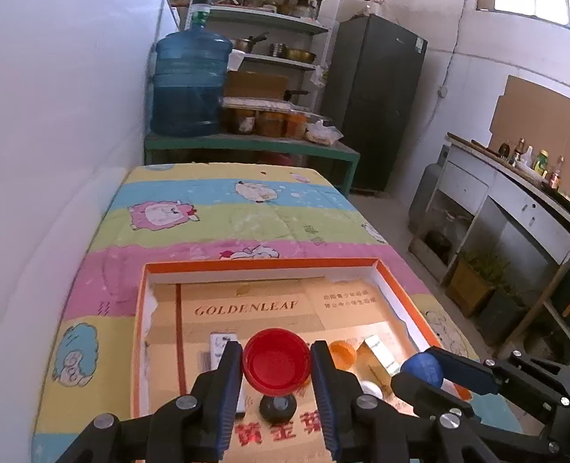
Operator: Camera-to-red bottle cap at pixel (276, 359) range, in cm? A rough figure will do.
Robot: approximately 11 cm
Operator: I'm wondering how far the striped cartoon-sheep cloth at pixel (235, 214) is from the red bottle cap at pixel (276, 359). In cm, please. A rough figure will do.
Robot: approximately 37 cm
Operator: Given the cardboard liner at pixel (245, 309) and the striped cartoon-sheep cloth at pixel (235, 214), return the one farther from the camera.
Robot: the striped cartoon-sheep cloth
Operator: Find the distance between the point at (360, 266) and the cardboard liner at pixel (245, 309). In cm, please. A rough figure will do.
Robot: approximately 17 cm
